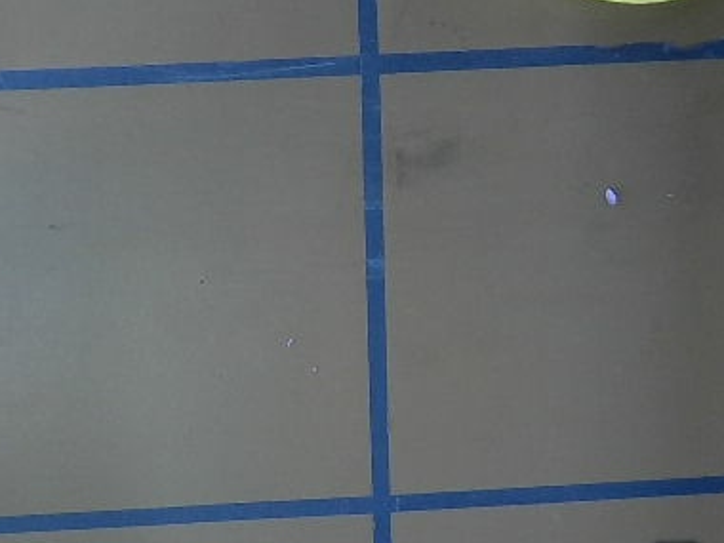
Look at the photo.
Measure the straight-line distance from pixel <519, 214> to pixel <473, 542>.
A. 4 inches
B. 7 inches
Answer: B
how far away is pixel <473, 542> from the camera in this shot
A. 9 inches
B. 20 inches
Answer: B
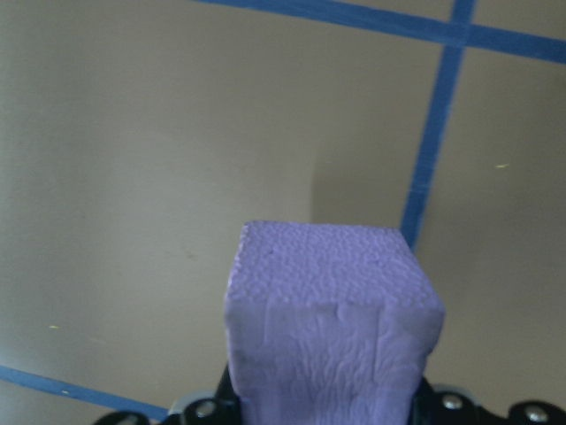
Measure the straight-line distance from pixel <455, 276> to pixel <202, 29>.
A. 15 inches
B. 7 inches
Answer: B
how far away is pixel <455, 276> from the camera in this shot
A. 8 inches
B. 4 inches
Answer: A
